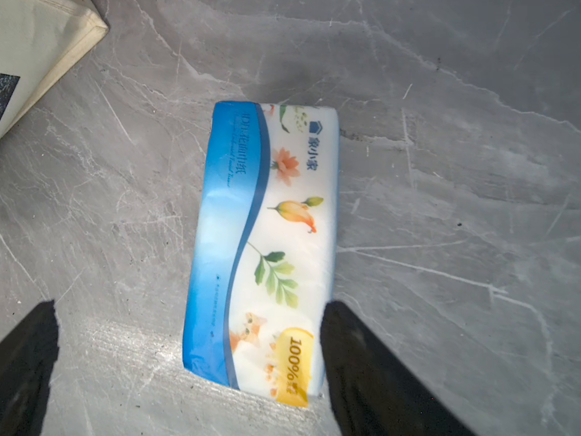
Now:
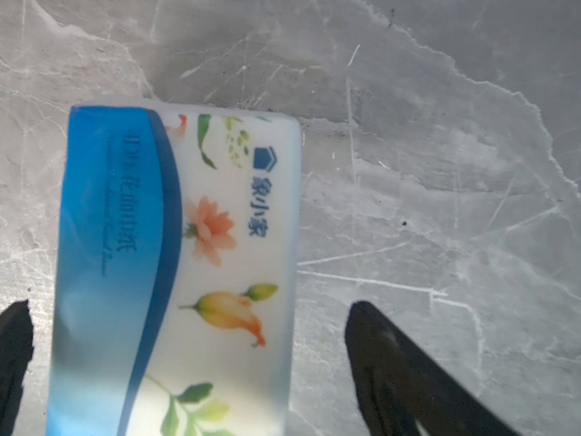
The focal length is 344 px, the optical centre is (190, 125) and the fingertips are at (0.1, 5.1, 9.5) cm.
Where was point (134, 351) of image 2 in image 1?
[241, 229]
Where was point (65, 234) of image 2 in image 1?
[209, 165]
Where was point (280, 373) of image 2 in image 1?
[325, 252]
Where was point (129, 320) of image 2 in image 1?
[240, 212]
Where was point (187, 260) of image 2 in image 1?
[272, 181]
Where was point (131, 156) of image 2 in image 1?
[245, 124]
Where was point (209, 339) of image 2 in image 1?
[283, 227]
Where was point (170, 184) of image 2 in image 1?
[264, 139]
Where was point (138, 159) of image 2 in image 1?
[248, 126]
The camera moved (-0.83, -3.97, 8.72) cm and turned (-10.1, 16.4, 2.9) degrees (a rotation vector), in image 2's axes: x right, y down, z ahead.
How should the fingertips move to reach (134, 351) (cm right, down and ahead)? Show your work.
In image 1: (241, 229)
Lens distortion: small
With the camera's turn undone = (241, 229) rotated by (10.1, -16.4, -2.9) degrees = (145, 165)
Disparity in y = 165 - 351 = -186 px
Pixels from centre = 165 - 125 = 40 px
Depth = (focal length * move down - pixels from centre * move ahead) / disparity = (344 * (-3.97) - 40 * 8.72) / (-186) = (-1365.68 - 348.8) / (-186) = -1714.48 / (-186) = 9.2 cm
Right of the camera ~ -1.5 cm
Down from the camera ~ 5.7 cm
Offset = (right, down, depth) - fingertips = (-1.5, 5.7, 9.2) - (0.1, 5.1, 9.5) = (-1.6, 0.6, -0.3) cm
Is that point where the fingertips would close? yes
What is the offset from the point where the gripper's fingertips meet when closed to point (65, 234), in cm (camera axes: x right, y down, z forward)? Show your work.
In image 1: (209, 165)
Lens distortion: small
With the camera's turn undone = (209, 165) rotated by (10.1, -16.4, -2.9) degrees = (110, 106)
Disparity in y = 106 - 234 = -128 px
Pixels from centre = 106 - 125 = -19 px
Depth = (focal length * move down - pixels from centre * move ahead) / disparity = (344 * (-3.97) - (-19) * 8.72) / (-128) = (-1365.68 - (-165.68)) / (-128) = -1200 / (-128) = 9.4 cm
Right of the camera ~ -3.4 cm
Down from the camera ~ 2.8 cm
Offset = (right, down, depth) - fingertips = (-3.4, 2.8, 9.4) - (0.1, 5.1, 9.5) = (-3.5, -2.3, -0.1) cm
Is that point where the fingertips would close? no
